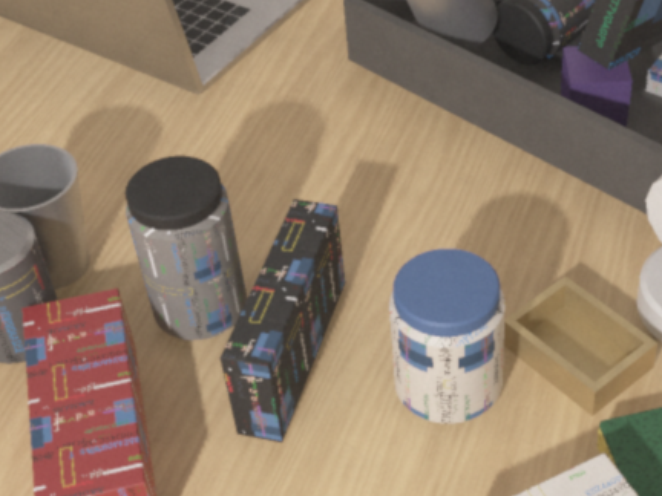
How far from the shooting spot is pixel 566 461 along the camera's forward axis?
93.1cm

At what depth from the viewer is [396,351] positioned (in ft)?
3.080

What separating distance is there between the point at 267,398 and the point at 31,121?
485mm

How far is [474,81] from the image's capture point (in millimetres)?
1177

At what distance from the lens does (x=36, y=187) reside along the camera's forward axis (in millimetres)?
1101

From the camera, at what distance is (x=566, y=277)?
1.022 m

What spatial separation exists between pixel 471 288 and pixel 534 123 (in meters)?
0.297

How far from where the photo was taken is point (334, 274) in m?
1.040

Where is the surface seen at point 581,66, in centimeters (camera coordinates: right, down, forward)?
(23.7, -17.2, 117.0)

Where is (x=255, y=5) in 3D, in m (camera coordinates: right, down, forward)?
(-0.081, -0.263, 1.365)

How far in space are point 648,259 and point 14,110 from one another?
0.654 metres

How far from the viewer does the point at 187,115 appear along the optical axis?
1259 mm

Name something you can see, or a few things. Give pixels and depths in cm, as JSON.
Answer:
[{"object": "box", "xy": [88, 426], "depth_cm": 90.7}, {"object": "cup", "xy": [49, 221], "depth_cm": 103.8}, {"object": "jar", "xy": [186, 247], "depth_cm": 96.4}]

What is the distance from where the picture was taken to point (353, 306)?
3.477 ft
